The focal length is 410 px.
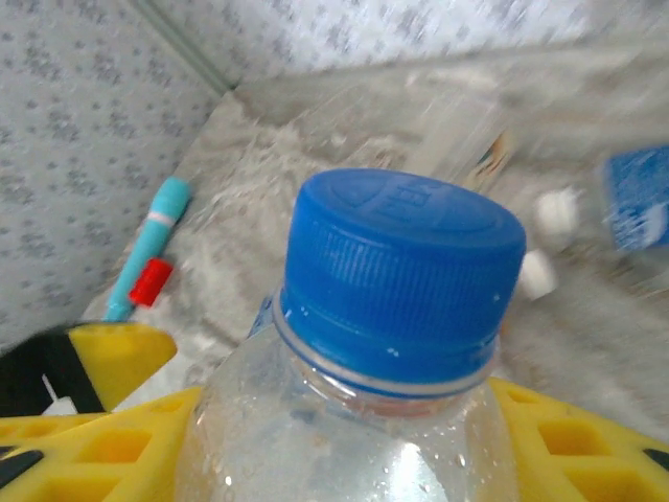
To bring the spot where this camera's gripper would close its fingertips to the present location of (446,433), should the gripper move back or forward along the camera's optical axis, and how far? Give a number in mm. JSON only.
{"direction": "back", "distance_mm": 22}

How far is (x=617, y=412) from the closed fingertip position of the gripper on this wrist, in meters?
0.23

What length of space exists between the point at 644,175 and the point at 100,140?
2.337 feet

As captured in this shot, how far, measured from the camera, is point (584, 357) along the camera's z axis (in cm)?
26.6

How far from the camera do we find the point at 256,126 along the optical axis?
63.0 cm

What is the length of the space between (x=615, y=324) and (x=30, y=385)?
0.36 m

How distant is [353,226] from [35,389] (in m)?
0.26

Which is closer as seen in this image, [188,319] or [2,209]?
[188,319]

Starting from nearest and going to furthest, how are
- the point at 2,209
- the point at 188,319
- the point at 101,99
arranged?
1. the point at 188,319
2. the point at 2,209
3. the point at 101,99

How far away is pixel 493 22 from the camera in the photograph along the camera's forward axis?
1.409ft

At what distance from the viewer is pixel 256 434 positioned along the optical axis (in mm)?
68

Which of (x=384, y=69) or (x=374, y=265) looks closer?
(x=374, y=265)

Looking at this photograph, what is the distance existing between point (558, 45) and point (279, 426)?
0.47 m

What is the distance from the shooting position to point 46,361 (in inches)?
9.65

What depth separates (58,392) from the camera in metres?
0.25

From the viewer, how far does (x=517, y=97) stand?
0.39 m

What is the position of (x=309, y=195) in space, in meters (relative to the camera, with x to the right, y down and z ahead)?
(-0.005, -0.010, 0.073)

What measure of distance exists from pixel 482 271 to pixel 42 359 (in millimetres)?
276

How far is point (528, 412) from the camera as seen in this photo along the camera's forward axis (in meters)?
0.07

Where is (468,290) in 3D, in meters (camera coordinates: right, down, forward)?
(0.021, 0.006, 0.065)

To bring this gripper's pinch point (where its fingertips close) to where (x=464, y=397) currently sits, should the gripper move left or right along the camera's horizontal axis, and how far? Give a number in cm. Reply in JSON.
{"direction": "right", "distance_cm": 2.3}

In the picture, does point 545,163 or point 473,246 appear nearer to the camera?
point 473,246

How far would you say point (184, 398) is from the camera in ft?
0.27

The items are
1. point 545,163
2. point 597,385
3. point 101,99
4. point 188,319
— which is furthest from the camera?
point 101,99

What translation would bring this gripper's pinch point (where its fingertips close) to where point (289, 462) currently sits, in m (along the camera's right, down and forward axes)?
(-0.009, -0.001, -0.028)

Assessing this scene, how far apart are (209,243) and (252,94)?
29.2 cm

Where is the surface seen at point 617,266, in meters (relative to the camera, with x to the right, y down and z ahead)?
(0.196, 0.010, 0.281)
